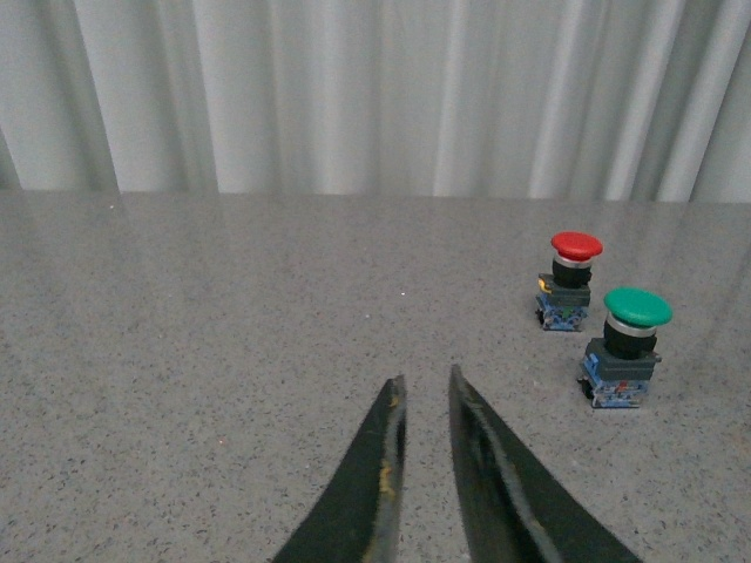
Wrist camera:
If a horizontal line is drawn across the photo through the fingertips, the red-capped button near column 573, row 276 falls above it.
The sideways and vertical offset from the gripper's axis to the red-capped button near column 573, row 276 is 146mm to the right and 105mm down.
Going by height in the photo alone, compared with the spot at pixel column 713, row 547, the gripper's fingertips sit higher.
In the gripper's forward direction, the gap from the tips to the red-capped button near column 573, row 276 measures 243mm.
